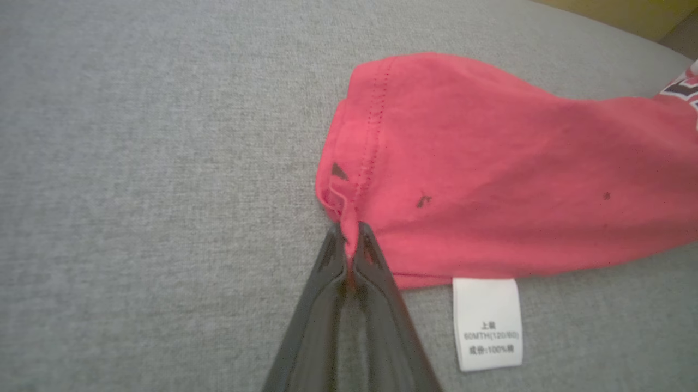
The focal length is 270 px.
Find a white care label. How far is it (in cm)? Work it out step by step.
Pixel: (486, 297)
Edges: (483, 279), (492, 368)
Size in pixels = √((492 − 483)² + (368 − 279)²) = 89 px
True size ≈ 3.2 cm
Distance from the camera = focal length × true size / size in pixels = 270 × 3.2 / 89 = 9.7 cm
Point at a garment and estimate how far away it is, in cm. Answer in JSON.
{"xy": [510, 181], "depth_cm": 10.0}
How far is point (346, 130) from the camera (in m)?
0.113
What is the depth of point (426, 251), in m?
0.103
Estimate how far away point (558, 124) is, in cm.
9.3
